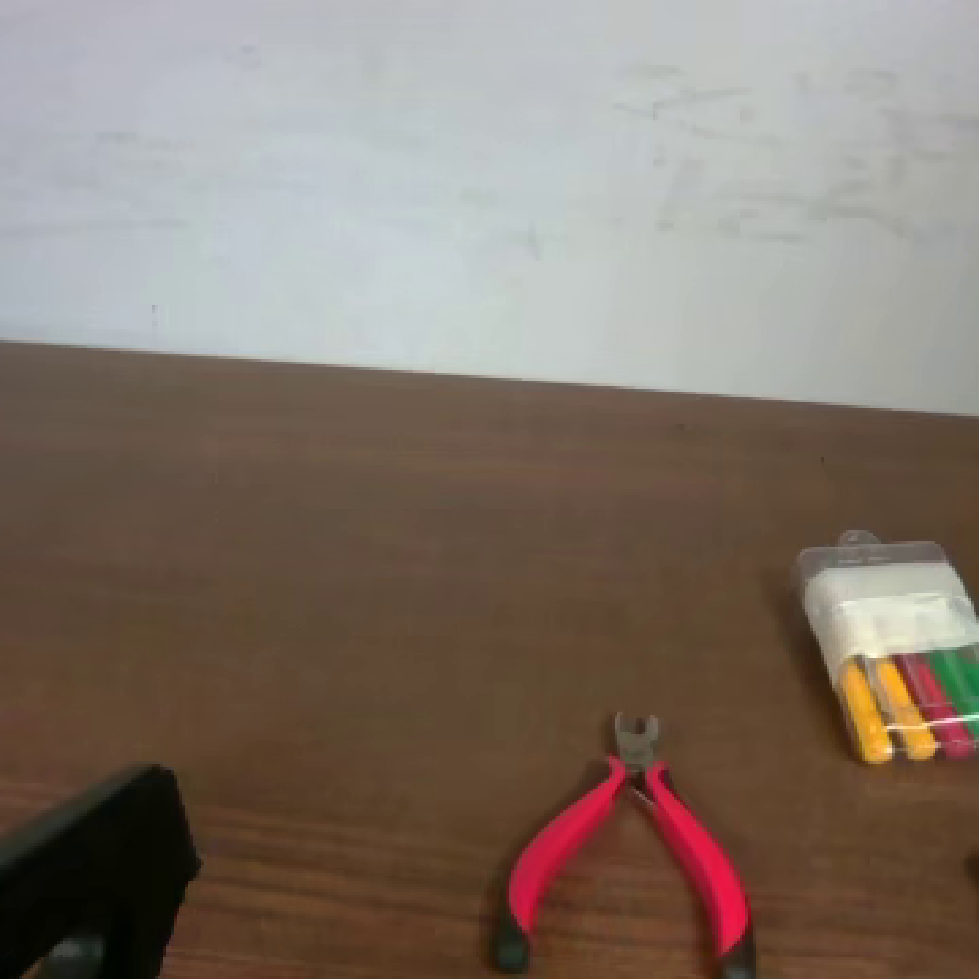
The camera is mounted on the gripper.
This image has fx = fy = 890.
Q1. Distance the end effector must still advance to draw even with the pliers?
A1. 16.8 centimeters

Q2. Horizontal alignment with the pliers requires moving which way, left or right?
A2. right

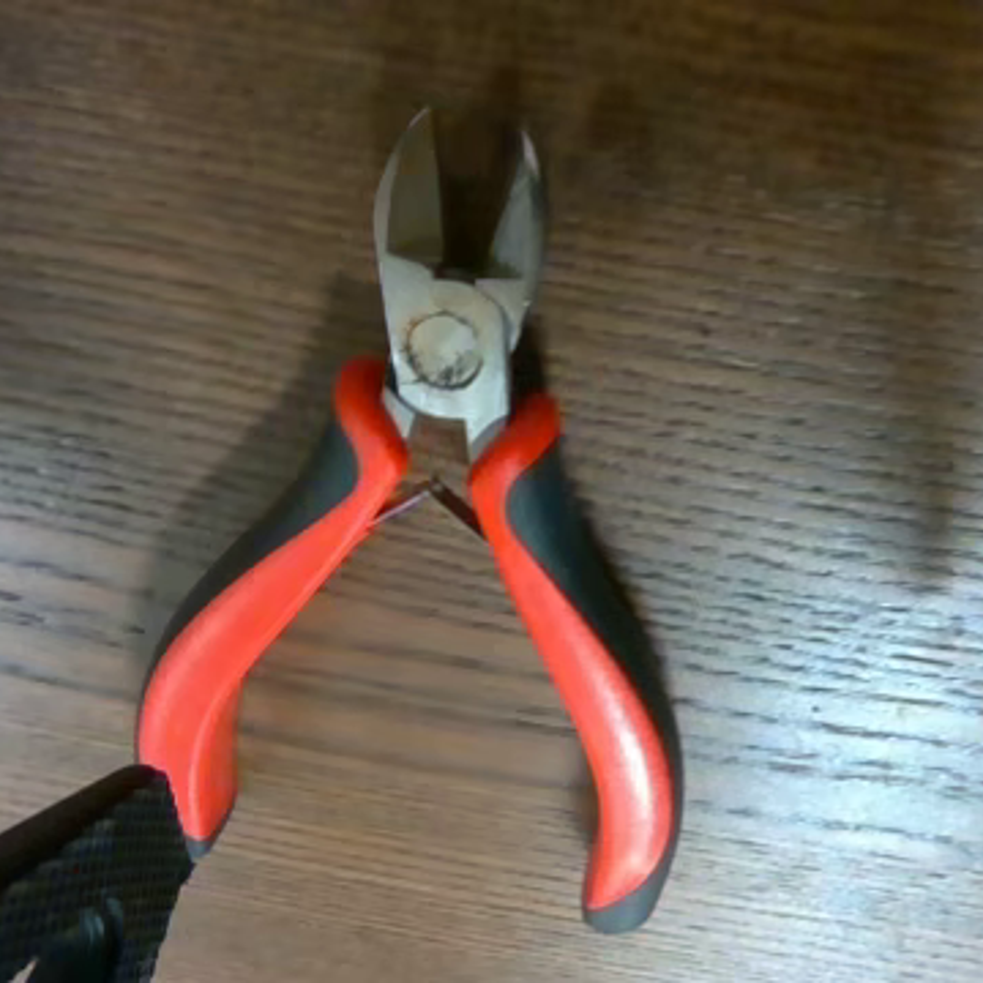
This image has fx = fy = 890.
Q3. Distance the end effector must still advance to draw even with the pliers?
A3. 1.7 centimeters

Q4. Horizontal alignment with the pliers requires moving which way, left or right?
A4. left

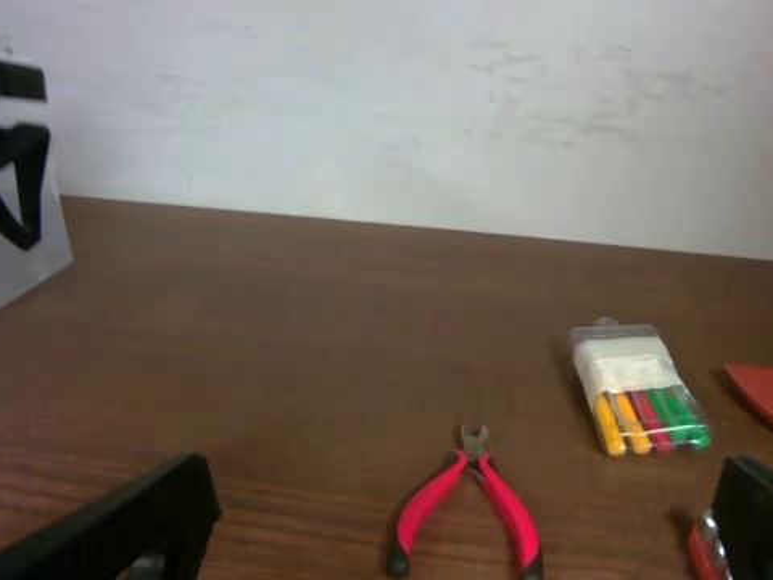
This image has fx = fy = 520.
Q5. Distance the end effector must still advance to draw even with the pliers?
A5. 16.9 centimeters

